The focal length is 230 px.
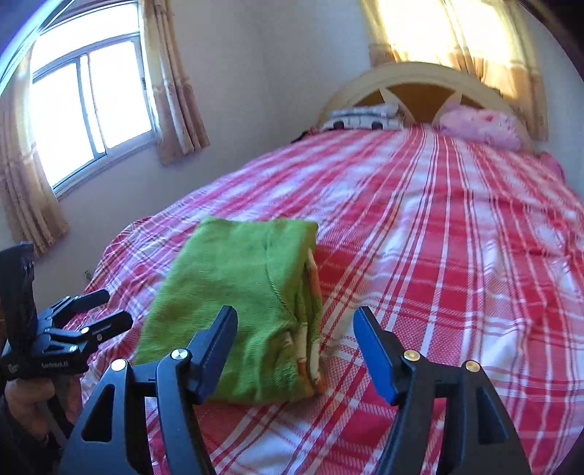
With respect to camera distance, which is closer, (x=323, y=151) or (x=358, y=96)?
(x=323, y=151)

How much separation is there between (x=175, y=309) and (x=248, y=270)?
105 mm

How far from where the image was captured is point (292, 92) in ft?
6.42

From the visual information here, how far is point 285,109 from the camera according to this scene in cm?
211.6

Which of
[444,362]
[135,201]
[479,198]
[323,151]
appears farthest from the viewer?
[135,201]

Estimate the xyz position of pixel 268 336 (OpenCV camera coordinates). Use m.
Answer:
(-0.024, 0.079, 0.199)

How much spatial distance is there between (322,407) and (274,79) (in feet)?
8.94

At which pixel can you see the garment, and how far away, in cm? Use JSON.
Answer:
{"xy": [237, 292], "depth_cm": 25.2}

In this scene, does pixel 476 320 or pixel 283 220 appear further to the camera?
pixel 283 220

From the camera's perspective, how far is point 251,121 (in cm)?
194.1

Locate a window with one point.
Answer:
[87, 106]

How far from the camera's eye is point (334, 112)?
60.86 inches

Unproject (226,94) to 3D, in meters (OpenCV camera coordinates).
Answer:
(-0.633, -1.450, 1.621)

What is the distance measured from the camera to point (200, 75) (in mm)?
1351

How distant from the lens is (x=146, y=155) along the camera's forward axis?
4.167ft

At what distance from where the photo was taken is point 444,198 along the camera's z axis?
40.1cm

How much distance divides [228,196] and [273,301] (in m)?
0.51

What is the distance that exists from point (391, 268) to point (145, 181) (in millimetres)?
1679

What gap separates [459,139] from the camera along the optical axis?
3.109ft
